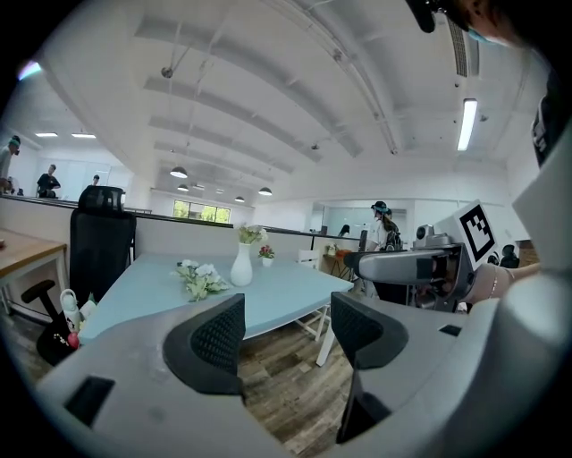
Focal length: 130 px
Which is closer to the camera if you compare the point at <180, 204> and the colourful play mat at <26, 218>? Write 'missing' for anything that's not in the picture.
missing
For this image, determine the depth of the vase at <242, 265>. Report lengths in centimeters. Write 'missing' for anything that's not in the picture.
approx. 58 cm
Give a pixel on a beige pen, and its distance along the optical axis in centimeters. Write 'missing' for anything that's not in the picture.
missing
Does the camera see the point at <388, 179> at a greater distance than the point at <363, 173>? Write 1 for yes and 0 for no.
0
